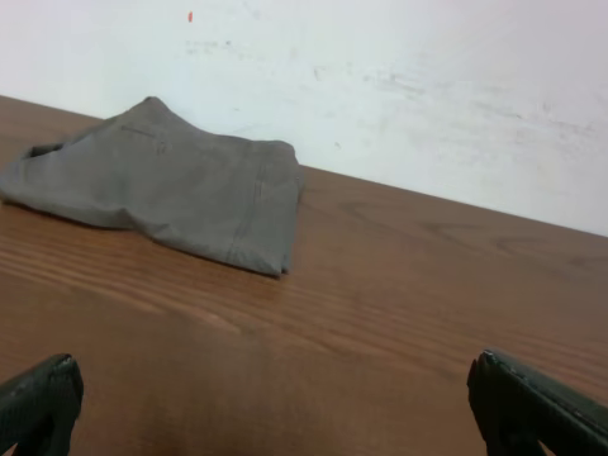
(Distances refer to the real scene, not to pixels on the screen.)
The vector from pixel column 195, row 285 to pixel column 487, row 435 has a length of two hundred ninety-one millimetres.
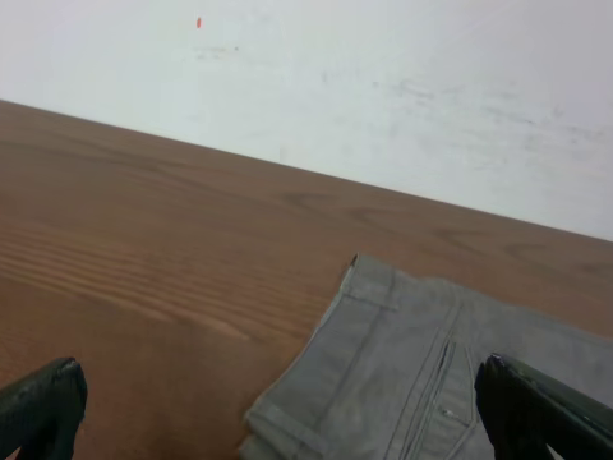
The vector from pixel column 187, row 171 to pixel column 425, row 124 has a length of three hundred twenty-two millimetres.
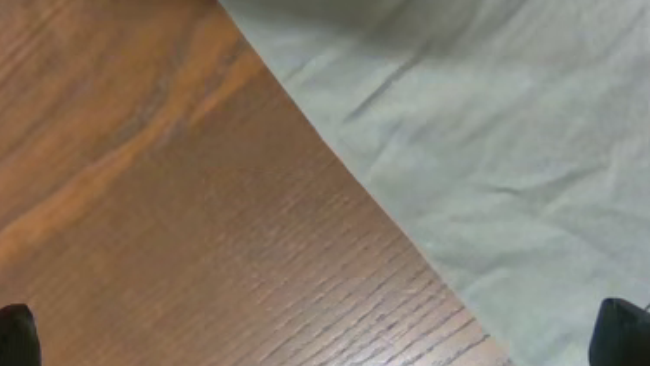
The vector from pixel column 205, row 103 to pixel column 331, row 278 has a length of ninety-five millimetres.
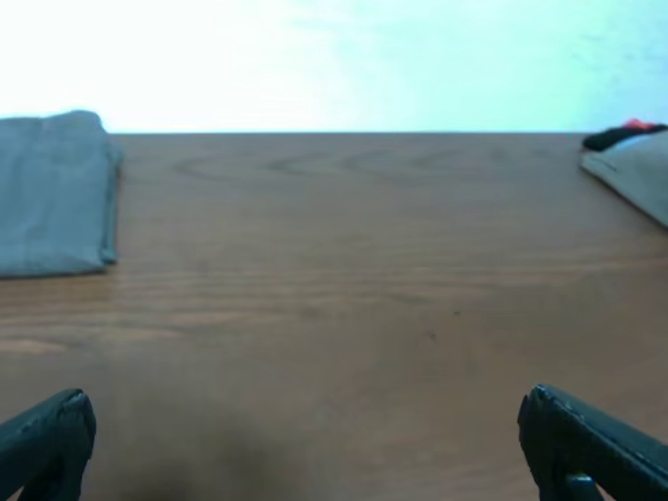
The vector from pixel column 89, row 284 to pixel column 91, row 344 has a length of sixty-one millimetres.
